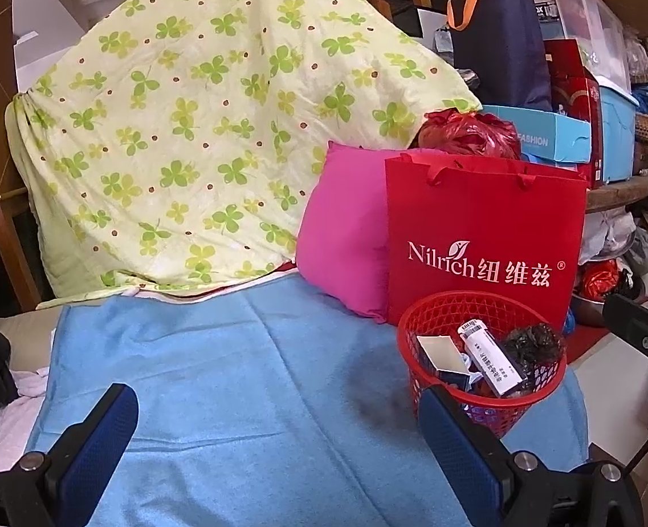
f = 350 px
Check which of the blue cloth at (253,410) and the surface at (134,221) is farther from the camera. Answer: the surface at (134,221)
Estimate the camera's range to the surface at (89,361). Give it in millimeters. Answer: 627 mm
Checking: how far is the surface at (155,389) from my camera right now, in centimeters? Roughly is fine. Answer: 56 cm
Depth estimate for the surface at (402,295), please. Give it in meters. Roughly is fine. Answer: 0.64 m
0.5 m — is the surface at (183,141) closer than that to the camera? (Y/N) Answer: N
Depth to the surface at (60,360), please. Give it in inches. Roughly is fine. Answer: 24 in
